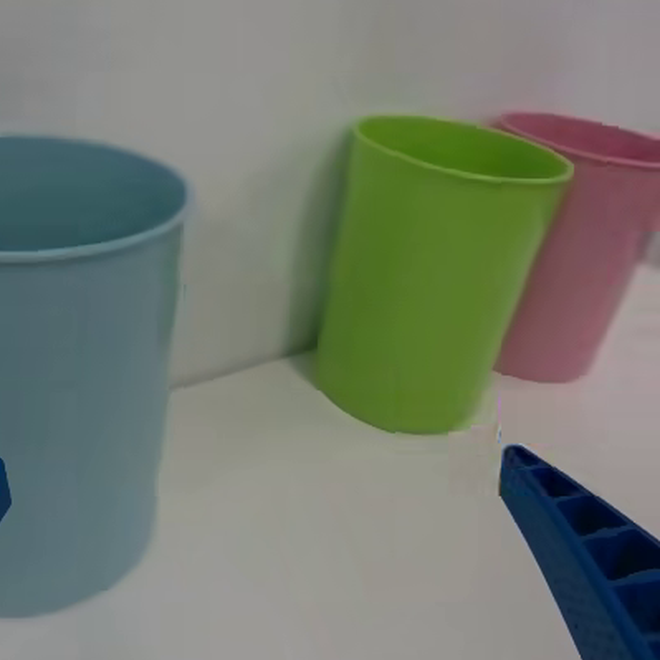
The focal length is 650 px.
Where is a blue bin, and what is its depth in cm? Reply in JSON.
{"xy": [25, 359], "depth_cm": 27.3}
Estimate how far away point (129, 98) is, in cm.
41.3
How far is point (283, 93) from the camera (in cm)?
47.3
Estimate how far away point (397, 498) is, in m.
0.466
